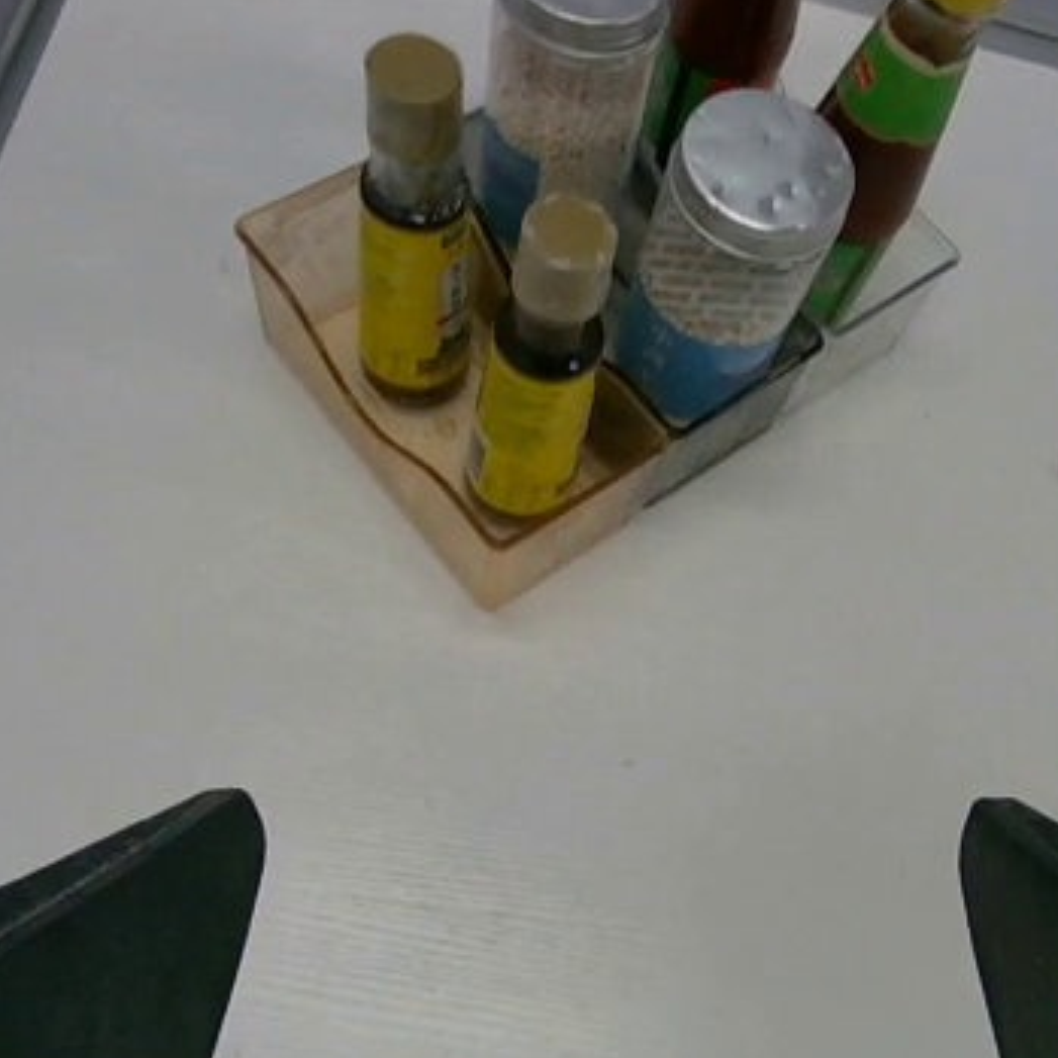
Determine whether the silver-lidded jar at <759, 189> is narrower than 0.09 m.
yes

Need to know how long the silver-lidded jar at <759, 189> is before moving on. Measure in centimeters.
Probably 11.2 cm.

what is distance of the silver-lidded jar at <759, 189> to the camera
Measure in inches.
Its depth is about 14.0 in.

